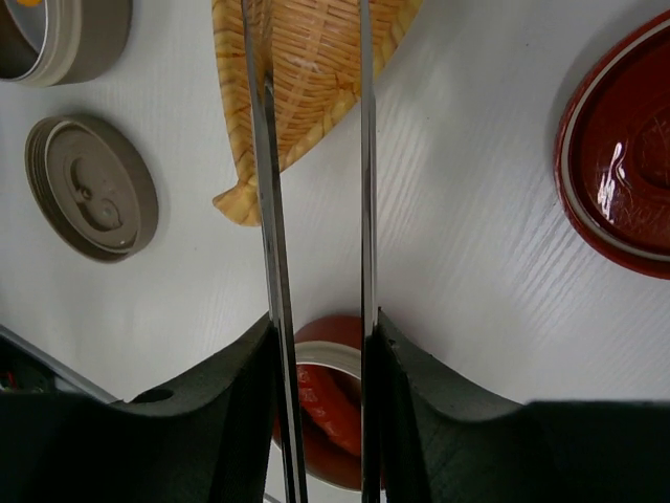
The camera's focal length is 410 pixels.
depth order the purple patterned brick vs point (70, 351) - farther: purple patterned brick not found
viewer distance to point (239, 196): 214 mm
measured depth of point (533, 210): 211 mm
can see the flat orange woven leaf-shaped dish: 1
